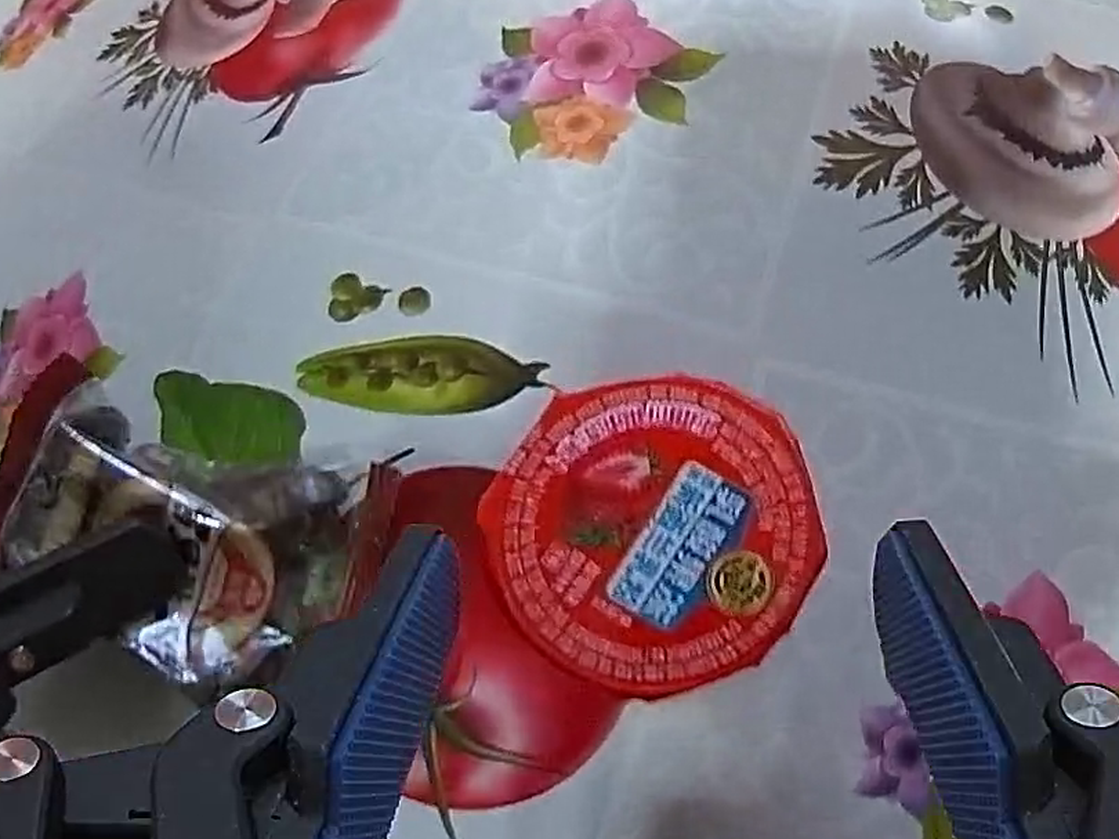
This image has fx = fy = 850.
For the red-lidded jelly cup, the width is 1.8 in.
